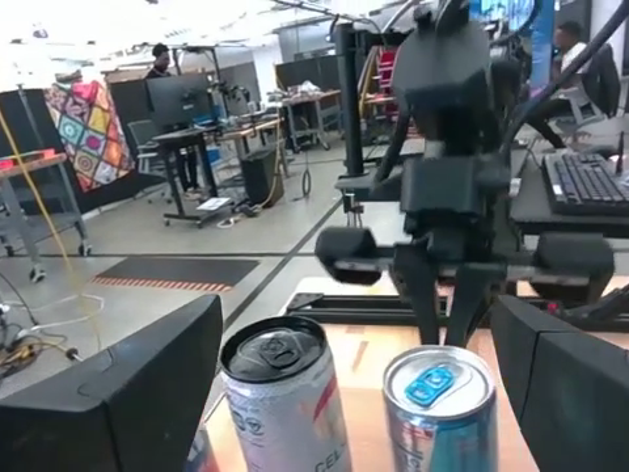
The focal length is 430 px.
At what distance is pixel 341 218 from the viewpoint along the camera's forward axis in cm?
397.7

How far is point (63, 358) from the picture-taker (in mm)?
2446

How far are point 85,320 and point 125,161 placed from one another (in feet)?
10.863

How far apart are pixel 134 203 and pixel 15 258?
5.271 ft

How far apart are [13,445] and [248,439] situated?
181mm

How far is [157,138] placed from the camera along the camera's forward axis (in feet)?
13.352

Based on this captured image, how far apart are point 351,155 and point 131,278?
9.002 ft

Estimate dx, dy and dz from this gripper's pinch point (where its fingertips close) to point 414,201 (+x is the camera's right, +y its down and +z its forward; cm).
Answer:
(4.8, -4.0, 13.6)

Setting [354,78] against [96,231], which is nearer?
[354,78]

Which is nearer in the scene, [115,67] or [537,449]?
[537,449]

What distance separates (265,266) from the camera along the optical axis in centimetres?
321.8

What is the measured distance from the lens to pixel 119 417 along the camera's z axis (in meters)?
0.060

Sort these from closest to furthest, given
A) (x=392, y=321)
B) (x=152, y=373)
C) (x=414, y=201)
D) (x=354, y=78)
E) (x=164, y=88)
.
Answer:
(x=152, y=373) → (x=414, y=201) → (x=392, y=321) → (x=354, y=78) → (x=164, y=88)

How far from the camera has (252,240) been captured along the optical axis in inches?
147.86

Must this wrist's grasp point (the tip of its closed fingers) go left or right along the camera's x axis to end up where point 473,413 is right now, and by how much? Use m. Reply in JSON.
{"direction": "right", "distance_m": 0.058}

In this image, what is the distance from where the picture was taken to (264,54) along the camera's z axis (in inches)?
218.16

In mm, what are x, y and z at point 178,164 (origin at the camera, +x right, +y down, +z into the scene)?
(-1476, -776, 4610)

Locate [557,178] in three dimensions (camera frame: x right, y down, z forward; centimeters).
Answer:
(58.9, -13.8, 102.7)

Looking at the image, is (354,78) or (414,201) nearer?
(414,201)

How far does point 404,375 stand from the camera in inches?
8.02

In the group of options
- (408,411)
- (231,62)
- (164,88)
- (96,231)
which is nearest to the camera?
(408,411)

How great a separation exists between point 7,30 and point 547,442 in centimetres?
603.0

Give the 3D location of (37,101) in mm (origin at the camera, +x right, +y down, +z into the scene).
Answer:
(-3086, -1496, 4682)

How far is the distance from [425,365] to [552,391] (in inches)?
5.29

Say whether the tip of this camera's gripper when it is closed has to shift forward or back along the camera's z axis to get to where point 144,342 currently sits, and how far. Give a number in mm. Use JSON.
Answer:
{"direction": "back", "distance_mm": 33}

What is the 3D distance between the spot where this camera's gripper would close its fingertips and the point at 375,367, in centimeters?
57.2

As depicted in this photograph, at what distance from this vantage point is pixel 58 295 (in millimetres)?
3272
